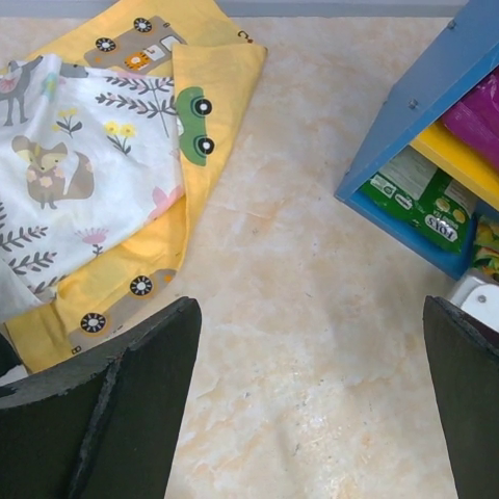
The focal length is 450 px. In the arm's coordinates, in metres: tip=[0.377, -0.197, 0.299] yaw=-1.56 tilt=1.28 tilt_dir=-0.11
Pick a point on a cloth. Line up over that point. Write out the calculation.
Cloth: at (51, 135)
Where the gripper would land: (192, 385)
Error right in the image ≈ -0.145 m
Error up in the image ≈ 0.197 m
Image right, in the arm's axes = (cos(yaw), sin(yaw)) = (cos(-1.56), sin(-1.56)) = (0.011, -1.000)
Image up, in the arm's axes = (-sin(yaw), cos(yaw)) = (1.000, 0.011)
Move = error right × image right + error up × image up = -0.145 × (0.011, -1.000) + 0.197 × (1.000, 0.011) = (0.195, 0.147) m
Target = tip + move = (0.377, -0.197) + (0.195, 0.147) = (0.572, -0.050) m
Distance to move = √(0.195² + 0.147²) = 0.244 m
Already lined up (within 0.02 m)? 0.244 ≥ 0.02, so no
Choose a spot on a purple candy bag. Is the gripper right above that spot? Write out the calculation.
Purple candy bag: at (464, 124)
Where the gripper would land: (192, 385)
Error right in the image ≈ 0.172 m
Error up in the image ≈ 0.195 m
Image right, in the arm's axes = (cos(yaw), sin(yaw)) = (cos(-1.56), sin(-1.56)) = (0.011, -1.000)
Image up, in the arm's axes = (-sin(yaw), cos(yaw)) = (1.000, 0.011)
Move = error right × image right + error up × image up = 0.172 × (0.011, -1.000) + 0.195 × (1.000, 0.011) = (0.197, -0.170) m
Target = tip + move = (0.377, -0.197) + (0.197, -0.170) = (0.574, -0.367) m
Distance to move = √(0.197² + (-0.170)²) = 0.260 m
Lined up (within 0.02 m)? 0.260 ≥ 0.02, so no
